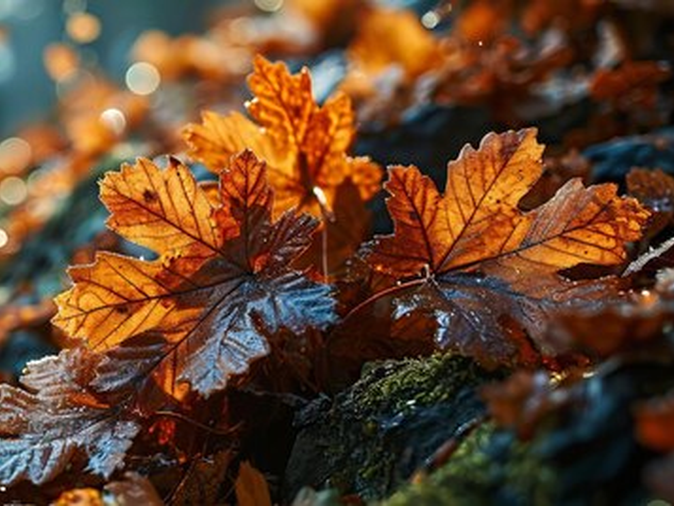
Does the autumn leaf at (193,278) measure less than 20 cm from side to side? Answer yes or no.
Yes
Does a 16 cm opening suffice to grasp the brown leaf at (499,248) across its width? Answer yes or no.
Yes
